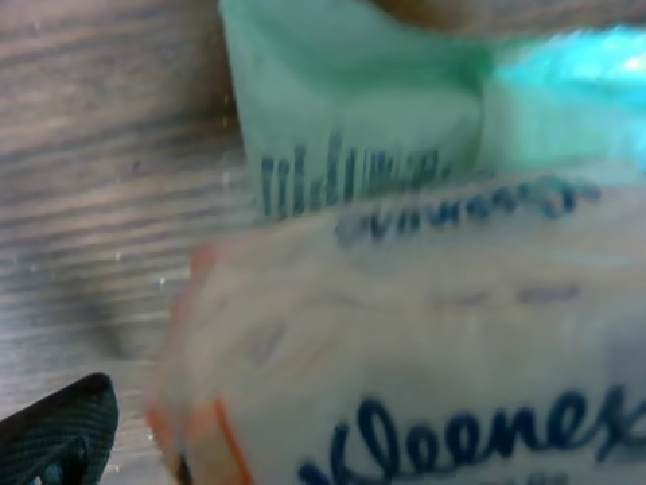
<question>What distance is the spot at <429, 431> from the camera at, in inches? Round it. Answer in a sentence.</question>
<answer>It's about 2 in away.</answer>
<question>i need the depth for the spot at <557, 30>
Answer in inches. Round it. Tell me briefly.</question>
<answer>3 in from the camera.</answer>
<question>Range to the spot at <443, 169>, in inches? Round it. Answer in a sentence.</question>
<answer>It's about 3 in away.</answer>
<question>Can you tell how far the spot at <135, 73> is from the camera, in inches? Round it. Tell me briefly.</question>
<answer>3 in.</answer>
<question>Estimate how far the spot at <557, 30> lies from the spot at <135, 73> in the physical scene. Answer in inches. Round it. Tell me briefly.</question>
<answer>Just about 3 in.</answer>
<question>Determine whether the spot at <343, 173> is located at a distance greater than 7 in from the camera.</question>
<answer>no</answer>
